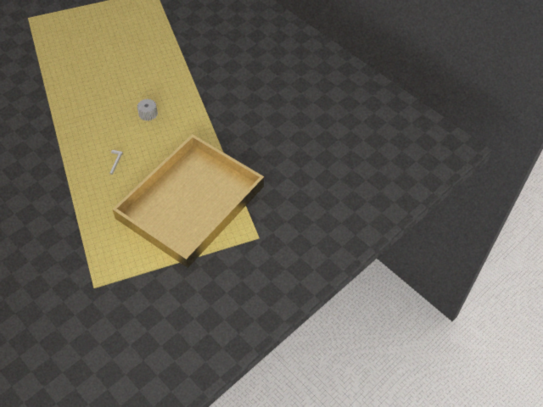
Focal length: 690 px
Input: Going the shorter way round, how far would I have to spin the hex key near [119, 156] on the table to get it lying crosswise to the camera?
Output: ~77 degrees
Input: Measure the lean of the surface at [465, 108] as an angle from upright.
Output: ~0 degrees
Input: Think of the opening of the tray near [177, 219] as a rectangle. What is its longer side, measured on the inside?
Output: ~0.155 metres
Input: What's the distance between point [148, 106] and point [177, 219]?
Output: ~0.205 metres
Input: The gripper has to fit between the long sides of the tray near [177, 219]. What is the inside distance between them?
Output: ~0.120 metres
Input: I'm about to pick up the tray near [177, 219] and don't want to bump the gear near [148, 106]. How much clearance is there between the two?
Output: ~0.079 metres
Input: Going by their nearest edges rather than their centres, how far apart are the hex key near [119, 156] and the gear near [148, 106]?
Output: ~0.067 metres
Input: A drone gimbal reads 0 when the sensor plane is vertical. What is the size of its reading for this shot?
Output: ~55 degrees
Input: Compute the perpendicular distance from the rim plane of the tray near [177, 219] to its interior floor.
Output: ~0.019 metres
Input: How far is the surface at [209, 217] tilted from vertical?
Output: ~90 degrees
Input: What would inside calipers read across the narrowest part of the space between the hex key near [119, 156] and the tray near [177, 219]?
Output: ~0.054 metres
